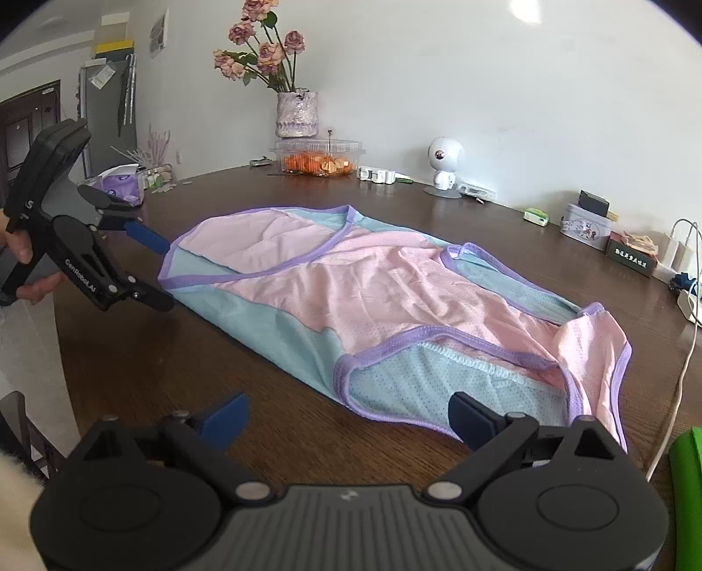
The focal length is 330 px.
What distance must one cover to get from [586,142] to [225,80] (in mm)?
1441

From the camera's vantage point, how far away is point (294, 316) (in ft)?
0.802

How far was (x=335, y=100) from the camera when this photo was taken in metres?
0.800

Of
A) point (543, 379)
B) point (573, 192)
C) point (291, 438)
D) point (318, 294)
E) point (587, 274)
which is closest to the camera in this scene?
point (291, 438)

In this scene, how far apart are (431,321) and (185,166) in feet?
6.506

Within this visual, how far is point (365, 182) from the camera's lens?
70.4 cm

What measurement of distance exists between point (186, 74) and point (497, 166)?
1.774m

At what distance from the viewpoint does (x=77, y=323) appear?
0.769 feet

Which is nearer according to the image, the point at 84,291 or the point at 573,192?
the point at 84,291

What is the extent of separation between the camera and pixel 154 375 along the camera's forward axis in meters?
0.192

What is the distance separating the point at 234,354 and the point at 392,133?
29.74 inches

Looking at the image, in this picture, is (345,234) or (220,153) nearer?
(345,234)

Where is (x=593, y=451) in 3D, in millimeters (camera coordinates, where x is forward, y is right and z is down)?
(68, 69, 38)

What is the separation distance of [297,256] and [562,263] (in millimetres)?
361

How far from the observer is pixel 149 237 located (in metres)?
0.289

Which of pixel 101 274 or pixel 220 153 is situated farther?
pixel 220 153

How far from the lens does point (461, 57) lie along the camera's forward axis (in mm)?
529

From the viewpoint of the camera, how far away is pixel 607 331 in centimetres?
22.7

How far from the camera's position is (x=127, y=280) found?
0.197 metres

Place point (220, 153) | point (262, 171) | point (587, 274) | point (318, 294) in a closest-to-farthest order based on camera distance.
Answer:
point (318, 294) → point (587, 274) → point (262, 171) → point (220, 153)

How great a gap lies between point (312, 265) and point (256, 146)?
111.4 centimetres

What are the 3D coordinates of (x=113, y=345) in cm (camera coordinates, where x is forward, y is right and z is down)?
(21.4, -19.2, 2.2)

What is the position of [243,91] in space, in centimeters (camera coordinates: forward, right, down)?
(107.5, -44.9, -95.5)
